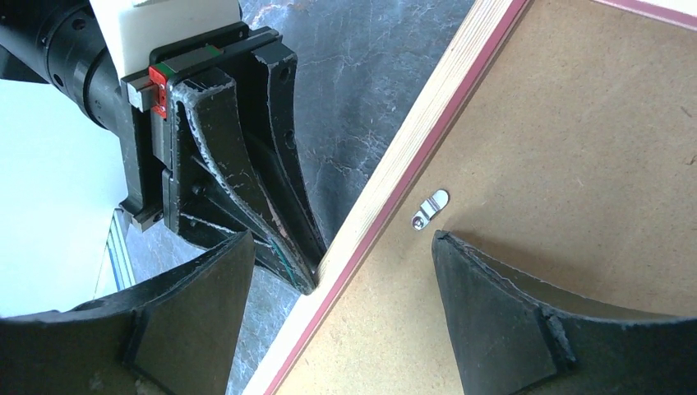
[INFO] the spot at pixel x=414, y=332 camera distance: 16.1 cm
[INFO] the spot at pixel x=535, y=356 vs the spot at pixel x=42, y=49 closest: The spot at pixel x=535, y=356
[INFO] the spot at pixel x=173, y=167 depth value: 15.1 cm
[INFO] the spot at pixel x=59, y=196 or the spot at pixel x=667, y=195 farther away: The spot at pixel x=59, y=196
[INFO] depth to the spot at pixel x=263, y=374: 22.9 cm
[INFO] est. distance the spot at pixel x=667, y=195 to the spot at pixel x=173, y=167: 17.4 cm
